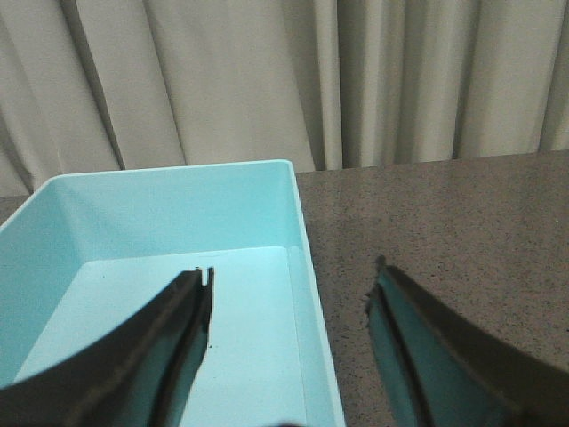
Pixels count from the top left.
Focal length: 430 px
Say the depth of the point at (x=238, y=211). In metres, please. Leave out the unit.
0.460
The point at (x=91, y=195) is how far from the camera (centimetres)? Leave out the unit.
44.3
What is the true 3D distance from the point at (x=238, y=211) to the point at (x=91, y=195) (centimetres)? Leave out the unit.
14.9
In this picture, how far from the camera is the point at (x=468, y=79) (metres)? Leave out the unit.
0.665
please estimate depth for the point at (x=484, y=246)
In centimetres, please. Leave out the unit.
46.9
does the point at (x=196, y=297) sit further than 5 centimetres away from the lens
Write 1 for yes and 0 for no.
1
